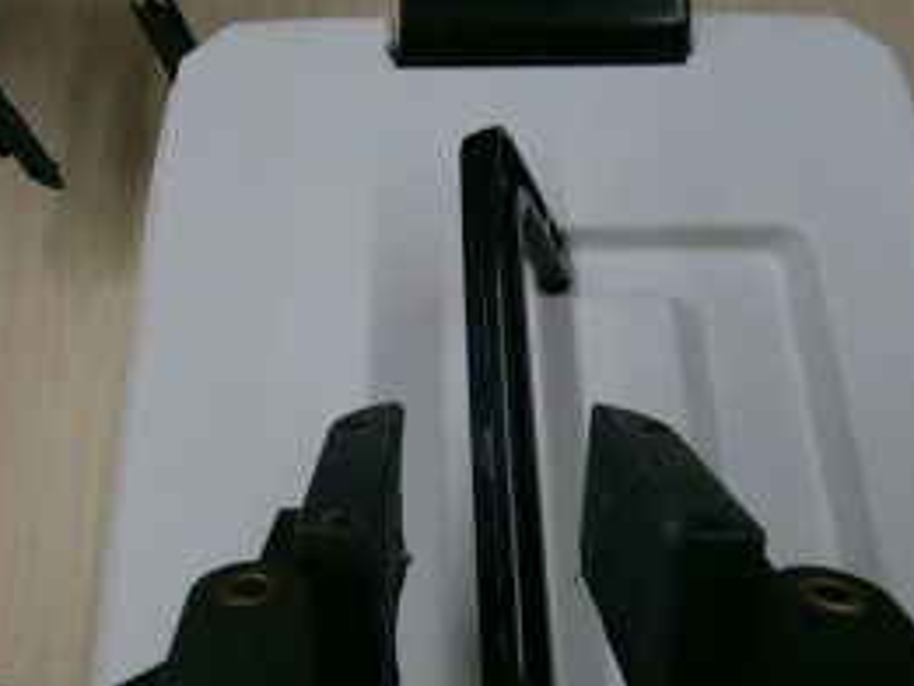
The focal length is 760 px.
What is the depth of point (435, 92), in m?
0.18
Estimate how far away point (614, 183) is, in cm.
17.1
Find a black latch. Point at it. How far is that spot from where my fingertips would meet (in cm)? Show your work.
Where the fingertips would meet: pixel (478, 468), depth ≈ 11.2 cm
Black latch: pixel (464, 26), depth ≈ 17.9 cm
Ahead = object depth − fingertip depth = 17.9 − 11.2 = 6.7 cm
Right of the fingertips ≈ 0.2 cm
Down from the fingertips ≈ -10.0 cm
Distance = √(ahead² + right² + down²) = √(6.7² + 0.2² + (-10.0)²) = 12.0 cm
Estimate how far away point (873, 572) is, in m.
0.14
